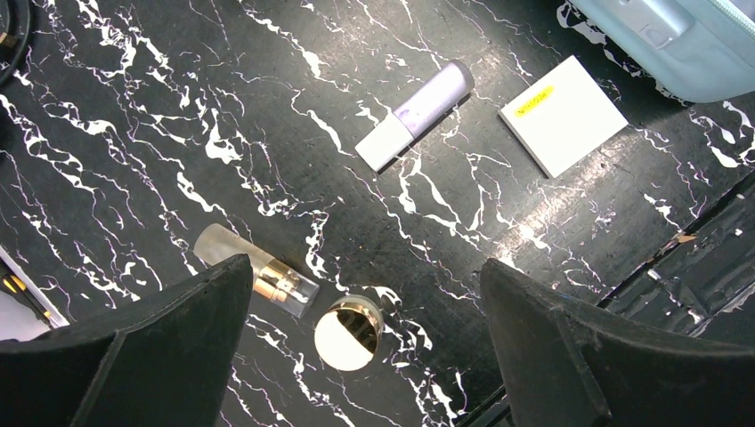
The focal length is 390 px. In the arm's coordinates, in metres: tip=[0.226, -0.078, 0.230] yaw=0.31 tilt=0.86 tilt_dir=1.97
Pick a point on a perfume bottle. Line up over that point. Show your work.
Perfume bottle: pixel (281, 285)
Where the gripper would land: (392, 229)
Gap right in the image ≈ -0.099 m
Gap up in the image ≈ -0.049 m
Image right, in the arm's axes = (cos(yaw), sin(yaw)) = (cos(0.31), sin(0.31)) = (0.952, 0.305)
Image up, in the arm's axes = (-sin(yaw), cos(yaw)) = (-0.305, 0.952)
Move = gap right · image right + gap up · image up = -0.099 · (0.952, 0.305) + (-0.049) · (-0.305, 0.952) = (-0.079, -0.077) m
Target = tip + move = (0.226, -0.078) + (-0.079, -0.077) = (0.147, -0.155) m
Length of the move = √((-0.079)² + (-0.077)²) = 0.110 m
Lined up before the move (within 0.02 m)? 0.110 ≥ 0.02, so no
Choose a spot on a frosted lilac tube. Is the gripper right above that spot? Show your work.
Frosted lilac tube: pixel (447, 88)
Where the gripper would land: (392, 229)
Gap right in the image ≈ 0.049 m
Gap up in the image ≈ 0.122 m
Image right, in the arm's axes = (cos(yaw), sin(yaw)) = (cos(0.31), sin(0.31)) = (0.952, 0.305)
Image up, in the arm's axes = (-sin(yaw), cos(yaw)) = (-0.305, 0.952)
Move = gap right · image right + gap up · image up = 0.049 · (0.952, 0.305) + 0.122 · (-0.305, 0.952) = (0.009, 0.131) m
Target = tip + move = (0.226, -0.078) + (0.009, 0.131) = (0.235, 0.053) m
Length of the move = √(0.009² + 0.131²) = 0.131 m
Lined up (within 0.02 m)? 0.131 ≥ 0.02, so no
